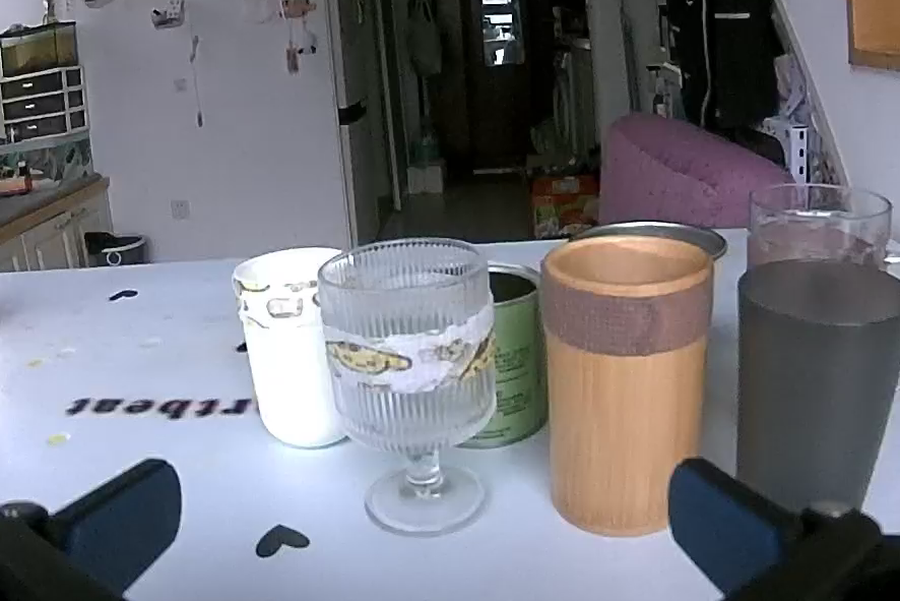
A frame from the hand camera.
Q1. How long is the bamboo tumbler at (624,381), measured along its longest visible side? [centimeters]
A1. Looks like 13.5 centimeters.

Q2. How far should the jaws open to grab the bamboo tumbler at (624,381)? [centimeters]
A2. The bamboo tumbler at (624,381): about 6.4 centimeters.

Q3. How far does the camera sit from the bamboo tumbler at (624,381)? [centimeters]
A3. 27.7 centimeters.

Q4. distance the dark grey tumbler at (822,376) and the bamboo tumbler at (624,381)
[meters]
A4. Somewhere around 0.075 meters.

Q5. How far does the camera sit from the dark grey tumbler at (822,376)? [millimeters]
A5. Its depth is about 242 millimeters.

